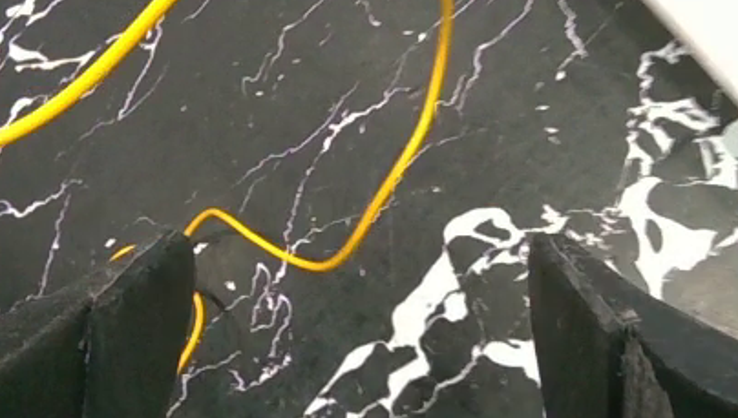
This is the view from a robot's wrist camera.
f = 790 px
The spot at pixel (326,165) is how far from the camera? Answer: 0.26 m
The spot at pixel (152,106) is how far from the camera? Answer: 0.29 m
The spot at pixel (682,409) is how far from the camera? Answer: 0.07 m
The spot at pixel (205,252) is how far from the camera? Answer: 0.26 m
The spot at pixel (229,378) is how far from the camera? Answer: 0.25 m
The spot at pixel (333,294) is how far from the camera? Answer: 0.25 m
